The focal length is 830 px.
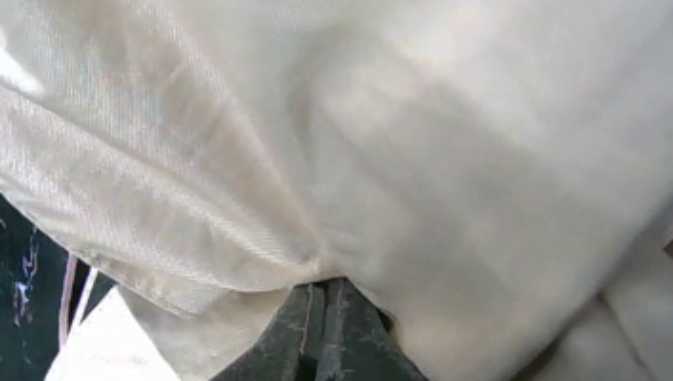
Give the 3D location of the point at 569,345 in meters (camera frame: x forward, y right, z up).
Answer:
(0.111, 0.032, -0.021)

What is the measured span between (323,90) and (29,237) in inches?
5.81

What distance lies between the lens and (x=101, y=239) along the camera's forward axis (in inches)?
6.46

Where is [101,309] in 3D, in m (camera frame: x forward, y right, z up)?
(0.210, -0.059, -0.030)

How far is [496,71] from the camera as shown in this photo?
4.22 inches

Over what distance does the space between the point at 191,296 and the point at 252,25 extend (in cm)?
6.0

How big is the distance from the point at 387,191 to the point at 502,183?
0.060 ft

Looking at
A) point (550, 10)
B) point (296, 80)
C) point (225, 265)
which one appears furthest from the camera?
point (225, 265)

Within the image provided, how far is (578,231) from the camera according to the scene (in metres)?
0.106

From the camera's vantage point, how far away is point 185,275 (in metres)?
0.156

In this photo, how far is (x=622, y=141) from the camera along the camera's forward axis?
9.9cm

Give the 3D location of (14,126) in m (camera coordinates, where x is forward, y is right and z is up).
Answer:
(0.167, -0.064, 0.013)

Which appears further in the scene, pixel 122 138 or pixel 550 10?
pixel 122 138

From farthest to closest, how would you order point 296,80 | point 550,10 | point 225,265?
point 225,265 > point 296,80 > point 550,10

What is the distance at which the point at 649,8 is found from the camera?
9.2 cm

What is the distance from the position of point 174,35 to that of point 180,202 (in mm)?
30

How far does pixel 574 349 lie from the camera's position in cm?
11.1

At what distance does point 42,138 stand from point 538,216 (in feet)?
0.339

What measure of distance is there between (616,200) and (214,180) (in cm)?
7.0

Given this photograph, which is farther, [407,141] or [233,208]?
[233,208]

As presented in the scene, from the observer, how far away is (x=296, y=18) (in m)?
0.124

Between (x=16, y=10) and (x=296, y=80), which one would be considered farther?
(x=16, y=10)

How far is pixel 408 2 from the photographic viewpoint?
0.377 feet
